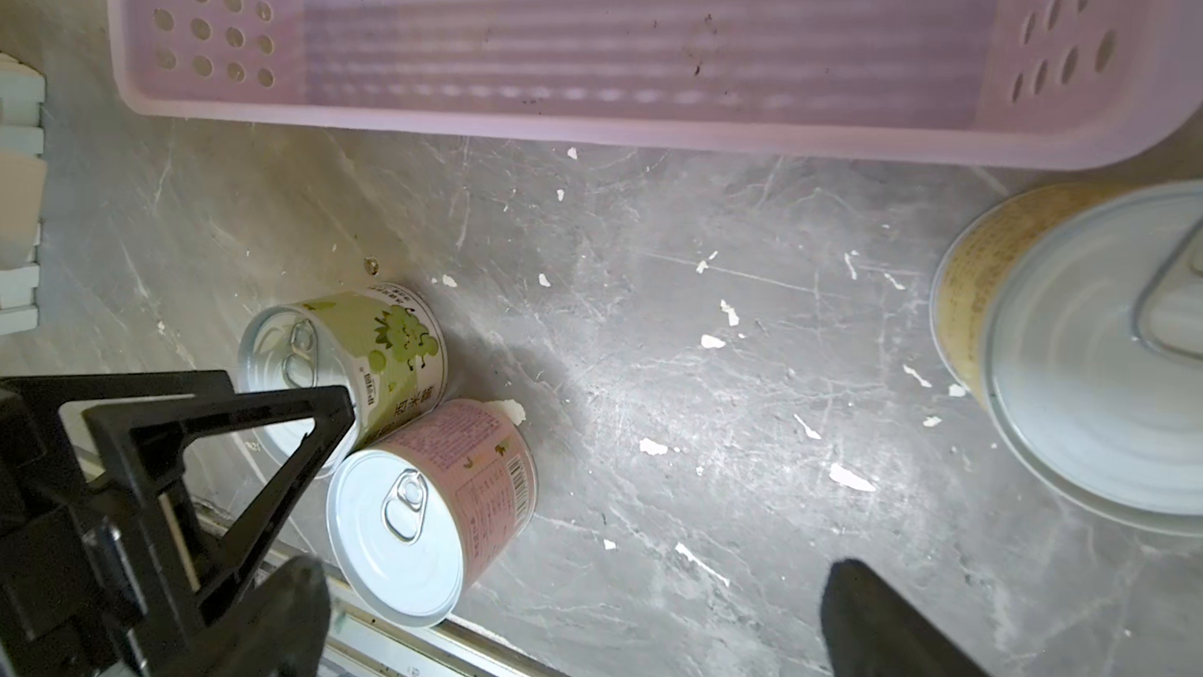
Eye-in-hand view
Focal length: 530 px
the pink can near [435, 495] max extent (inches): 3.9
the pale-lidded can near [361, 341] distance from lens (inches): 9.3
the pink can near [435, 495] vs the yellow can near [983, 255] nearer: yellow can
